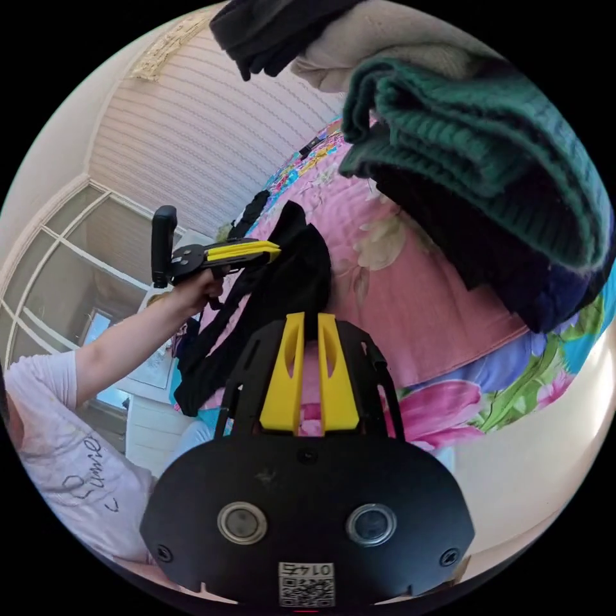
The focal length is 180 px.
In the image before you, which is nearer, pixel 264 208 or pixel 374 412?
pixel 374 412

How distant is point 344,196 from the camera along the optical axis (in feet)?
0.95

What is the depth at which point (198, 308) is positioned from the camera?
27.4 cm

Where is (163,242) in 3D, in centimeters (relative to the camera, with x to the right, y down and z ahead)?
(-19.1, -9.6, 18.6)

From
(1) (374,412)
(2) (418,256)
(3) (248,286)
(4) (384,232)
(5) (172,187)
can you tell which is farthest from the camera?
(5) (172,187)

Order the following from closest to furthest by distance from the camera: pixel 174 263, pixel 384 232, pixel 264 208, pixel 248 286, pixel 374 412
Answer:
1. pixel 374 412
2. pixel 384 232
3. pixel 174 263
4. pixel 248 286
5. pixel 264 208

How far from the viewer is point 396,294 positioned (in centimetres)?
15.5

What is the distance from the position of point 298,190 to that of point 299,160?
589 millimetres

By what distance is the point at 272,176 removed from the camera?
133.9cm

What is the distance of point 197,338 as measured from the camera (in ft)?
2.14

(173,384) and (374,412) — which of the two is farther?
(173,384)

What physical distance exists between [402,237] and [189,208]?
218.5 centimetres

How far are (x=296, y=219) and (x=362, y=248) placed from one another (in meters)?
0.25

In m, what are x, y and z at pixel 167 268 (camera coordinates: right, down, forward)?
(-0.204, -0.068, 0.216)

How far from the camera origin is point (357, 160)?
0.11 meters

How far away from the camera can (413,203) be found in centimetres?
9.0

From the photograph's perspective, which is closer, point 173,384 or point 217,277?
point 217,277

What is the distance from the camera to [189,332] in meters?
0.78

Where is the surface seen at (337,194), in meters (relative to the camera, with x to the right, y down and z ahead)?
(0.065, -0.239, 0.311)

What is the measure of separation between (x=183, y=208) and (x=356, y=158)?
2195 millimetres

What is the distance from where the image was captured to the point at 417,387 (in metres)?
0.13

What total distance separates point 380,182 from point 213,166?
1.91 m

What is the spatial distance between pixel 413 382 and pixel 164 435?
1670mm
